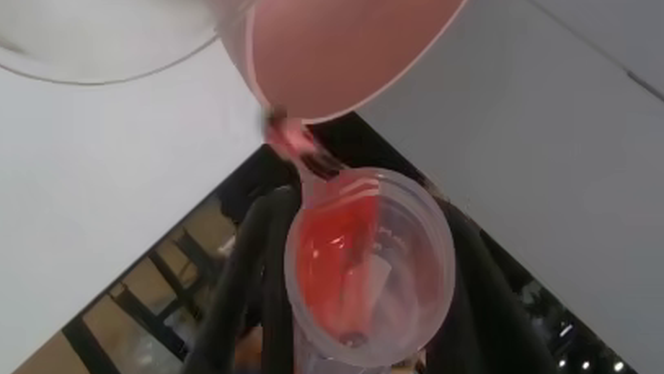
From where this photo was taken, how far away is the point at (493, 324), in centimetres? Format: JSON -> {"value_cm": 8.5}
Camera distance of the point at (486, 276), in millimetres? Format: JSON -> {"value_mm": 93}
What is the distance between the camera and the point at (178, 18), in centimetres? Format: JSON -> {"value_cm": 25.5}
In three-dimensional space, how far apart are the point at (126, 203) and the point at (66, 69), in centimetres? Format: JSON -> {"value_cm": 11.5}
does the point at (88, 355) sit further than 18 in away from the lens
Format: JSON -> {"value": true}
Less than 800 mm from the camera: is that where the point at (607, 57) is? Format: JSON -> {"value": true}
